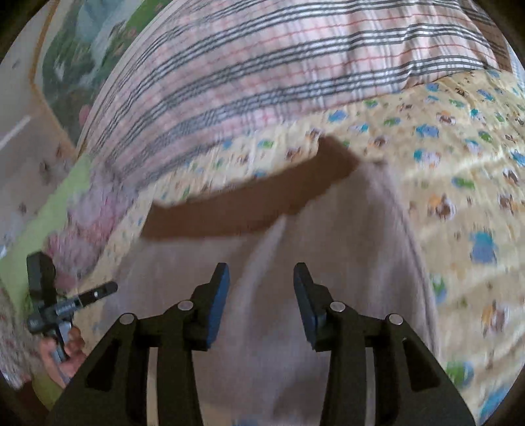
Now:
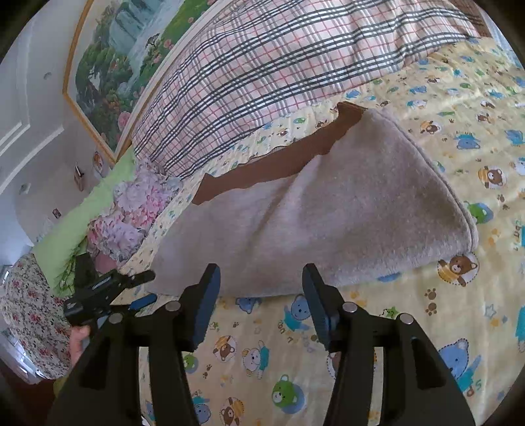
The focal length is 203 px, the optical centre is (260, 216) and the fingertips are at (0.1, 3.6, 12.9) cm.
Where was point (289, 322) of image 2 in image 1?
out of view
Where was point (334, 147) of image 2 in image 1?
[307, 209]
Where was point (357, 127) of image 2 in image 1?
[341, 187]
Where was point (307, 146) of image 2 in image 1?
[271, 195]
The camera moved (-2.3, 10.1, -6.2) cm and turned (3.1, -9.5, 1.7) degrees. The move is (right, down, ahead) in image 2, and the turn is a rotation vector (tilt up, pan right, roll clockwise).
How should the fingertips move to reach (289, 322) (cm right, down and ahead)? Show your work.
Match in image 1: out of view, so can't triangulate
Estimated depth ≈ 14.0 cm
Right of the camera ≈ 2.2 cm
Down from the camera ≈ 8.2 cm
Offset = (right, down, depth) - fingertips = (2.2, 8.2, 14.0) - (0.1, 3.6, 12.9) = (2.1, 4.6, 1.1) cm
Between the fingers? no
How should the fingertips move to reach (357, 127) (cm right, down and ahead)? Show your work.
Match in image 1: (341, 187)
Lens distortion: too large to triangulate
Estimated depth ≈ 22.1 cm
Right of the camera ≈ 12.5 cm
Down from the camera ≈ -11.4 cm
Offset = (right, down, depth) - fingertips = (12.5, -11.4, 22.1) - (0.1, 3.6, 12.9) = (12.4, -15.0, 9.2) cm
Between the fingers? no
